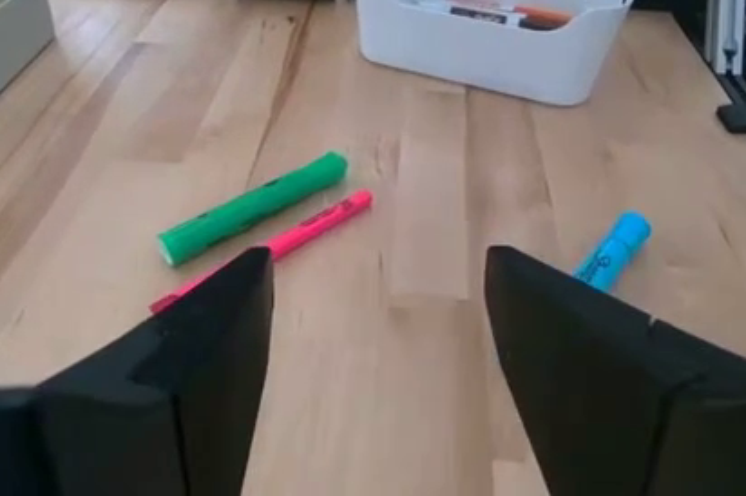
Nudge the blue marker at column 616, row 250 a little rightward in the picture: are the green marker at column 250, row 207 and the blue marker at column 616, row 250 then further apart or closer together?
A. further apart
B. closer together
A.
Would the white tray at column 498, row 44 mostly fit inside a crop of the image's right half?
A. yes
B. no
A.
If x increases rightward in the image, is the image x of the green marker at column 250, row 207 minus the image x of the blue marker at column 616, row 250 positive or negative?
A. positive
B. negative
B.
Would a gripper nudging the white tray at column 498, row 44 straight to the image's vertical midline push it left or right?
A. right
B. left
B.
